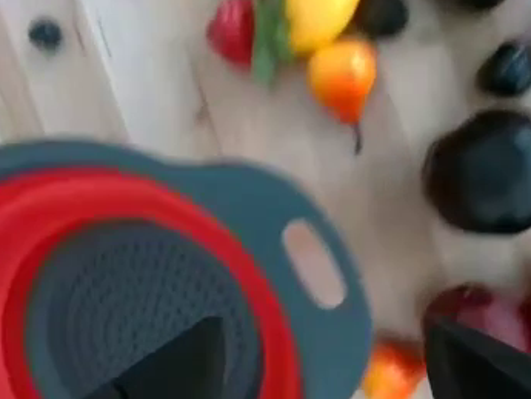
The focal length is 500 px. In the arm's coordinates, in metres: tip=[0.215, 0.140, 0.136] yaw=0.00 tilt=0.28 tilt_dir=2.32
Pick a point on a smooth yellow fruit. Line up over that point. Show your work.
Smooth yellow fruit: pixel (323, 26)
Going straight down, the gripper lands at: (364, 252)
Offset right in the image ≈ -0.019 m
Offset up in the image ≈ 0.101 m
Image right, in the arm's axes = (cos(yaw), sin(yaw)) = (cos(0.00), sin(0.00)) = (1.000, 0.000)
Image up, in the arm's axes = (-sin(yaw), cos(yaw)) = (0.000, 1.000)
Move = offset right × image right + offset up × image up = -0.019 × (1.000, 0.000) + 0.101 × (0.000, 1.000) = (-0.019, 0.101) m
New position = tip + move = (0.215, 0.140) + (-0.019, 0.101) = (0.196, 0.241) m
Length of the move = √((-0.019)² + 0.101²) = 0.103 m
Lined up before the move (within 0.02 m)? 0.103 ≥ 0.02, so no
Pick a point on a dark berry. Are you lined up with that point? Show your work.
Dark berry: pixel (508, 73)
Going straight down, the gripper lands at: (364, 252)
Offset right in the image ≈ 0.060 m
Offset up in the image ≈ 0.081 m
Image right, in the arm's axes = (cos(yaw), sin(yaw)) = (cos(0.00), sin(0.00)) = (1.000, 0.000)
Image up, in the arm's axes = (-sin(yaw), cos(yaw)) = (0.000, 1.000)
Move = offset right × image right + offset up × image up = 0.060 × (1.000, 0.000) + 0.081 × (0.000, 1.000) = (0.060, 0.081) m
New position = tip + move = (0.215, 0.140) + (0.060, 0.081) = (0.275, 0.221) m
Length of the move = √(0.060² + 0.081²) = 0.101 m
Lined up (within 0.02 m)? 0.101 ≥ 0.02, so no
